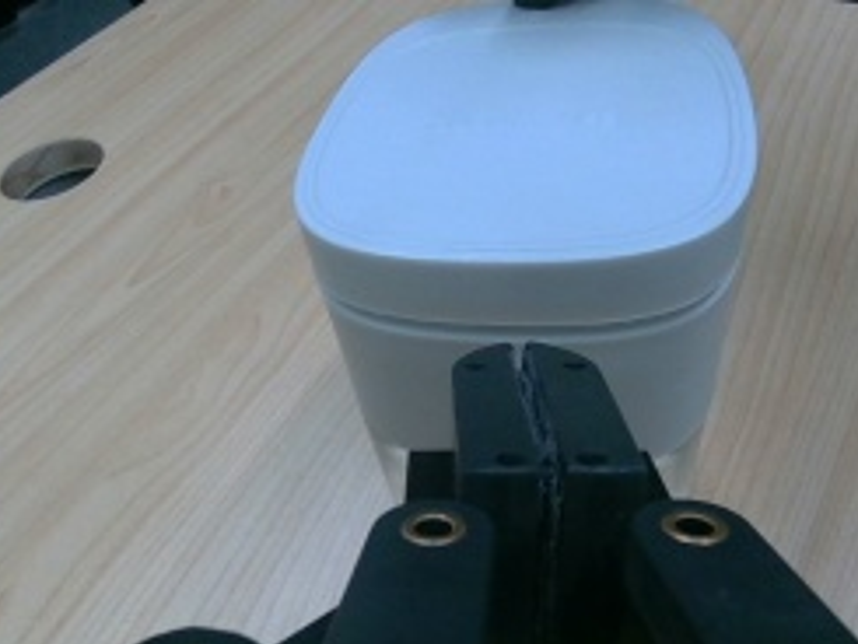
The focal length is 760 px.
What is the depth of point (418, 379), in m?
0.123
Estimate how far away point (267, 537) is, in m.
0.221
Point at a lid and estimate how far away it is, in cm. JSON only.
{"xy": [523, 183], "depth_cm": 10.8}
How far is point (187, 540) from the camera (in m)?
0.223
